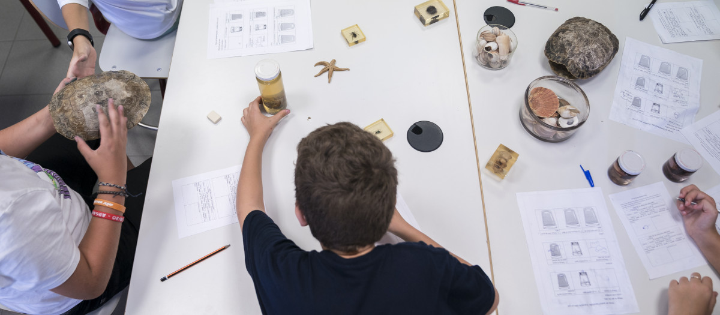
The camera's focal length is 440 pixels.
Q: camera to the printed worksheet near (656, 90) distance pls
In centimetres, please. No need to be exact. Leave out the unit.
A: 111
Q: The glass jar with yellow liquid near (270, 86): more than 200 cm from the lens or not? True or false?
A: false
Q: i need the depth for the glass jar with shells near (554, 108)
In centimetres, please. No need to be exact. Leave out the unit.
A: 104
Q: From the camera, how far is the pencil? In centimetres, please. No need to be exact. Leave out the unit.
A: 91
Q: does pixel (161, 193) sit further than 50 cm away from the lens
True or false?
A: true
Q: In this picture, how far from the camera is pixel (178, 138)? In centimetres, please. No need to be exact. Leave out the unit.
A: 104
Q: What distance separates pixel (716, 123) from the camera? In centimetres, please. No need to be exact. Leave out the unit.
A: 106
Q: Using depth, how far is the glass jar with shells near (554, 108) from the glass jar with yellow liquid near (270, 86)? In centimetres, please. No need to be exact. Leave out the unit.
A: 65
